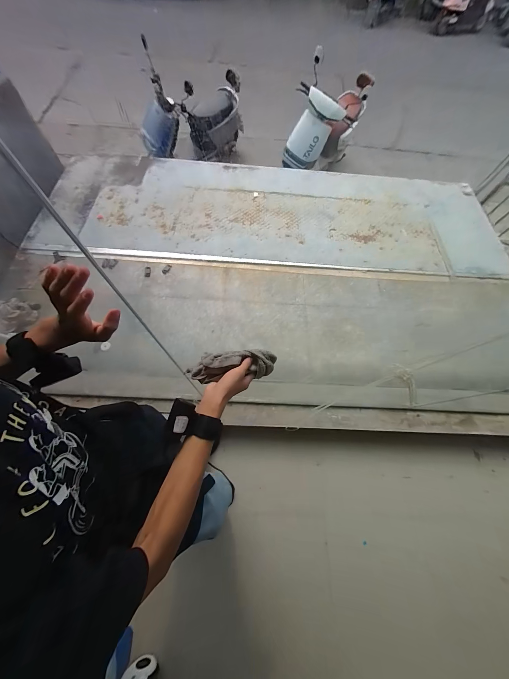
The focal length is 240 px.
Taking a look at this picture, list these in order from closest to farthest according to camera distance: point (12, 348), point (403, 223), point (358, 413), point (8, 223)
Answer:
1. point (12, 348)
2. point (358, 413)
3. point (8, 223)
4. point (403, 223)

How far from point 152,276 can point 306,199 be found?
161.3 centimetres

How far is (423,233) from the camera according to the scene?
85.07 inches

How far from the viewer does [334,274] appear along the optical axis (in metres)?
1.953

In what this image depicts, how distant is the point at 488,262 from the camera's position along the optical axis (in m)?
2.060

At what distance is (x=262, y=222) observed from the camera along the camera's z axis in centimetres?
213.0

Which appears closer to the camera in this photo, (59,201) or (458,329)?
(458,329)

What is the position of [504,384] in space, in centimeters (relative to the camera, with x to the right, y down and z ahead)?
(152.3, 27.3, 146.3)

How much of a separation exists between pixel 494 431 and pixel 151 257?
8.109ft

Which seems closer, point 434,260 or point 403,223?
point 434,260

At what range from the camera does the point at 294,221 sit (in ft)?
7.059

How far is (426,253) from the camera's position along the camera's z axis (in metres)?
2.056

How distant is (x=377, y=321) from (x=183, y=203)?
1.911 metres

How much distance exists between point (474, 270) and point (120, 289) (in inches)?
112.81

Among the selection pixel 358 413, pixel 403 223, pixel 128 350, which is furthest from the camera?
pixel 403 223

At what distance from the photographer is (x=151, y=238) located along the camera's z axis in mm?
1985

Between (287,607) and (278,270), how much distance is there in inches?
72.31

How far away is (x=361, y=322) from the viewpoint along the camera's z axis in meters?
1.763

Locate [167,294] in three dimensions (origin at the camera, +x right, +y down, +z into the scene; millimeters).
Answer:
(-654, -339, 1797)

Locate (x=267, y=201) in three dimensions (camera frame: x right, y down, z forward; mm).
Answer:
(124, -1293, 2248)

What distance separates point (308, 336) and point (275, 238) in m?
0.939

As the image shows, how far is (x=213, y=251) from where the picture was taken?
1946 millimetres

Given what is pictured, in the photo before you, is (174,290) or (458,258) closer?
(174,290)
